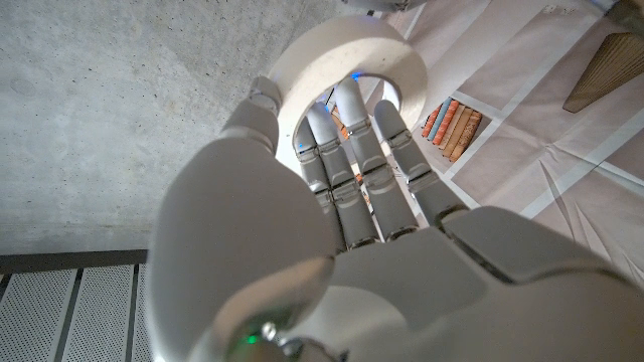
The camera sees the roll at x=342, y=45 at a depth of 11 centimeters.
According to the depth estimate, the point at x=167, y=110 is 83 centimeters from the camera.
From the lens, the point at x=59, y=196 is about 89 centimeters away.
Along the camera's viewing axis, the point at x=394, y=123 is 13 centimeters out.
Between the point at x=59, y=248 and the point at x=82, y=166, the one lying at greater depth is the point at x=59, y=248.
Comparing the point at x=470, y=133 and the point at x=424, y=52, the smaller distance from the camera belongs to the point at x=470, y=133.
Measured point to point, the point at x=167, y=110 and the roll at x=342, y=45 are 95 centimeters apart.
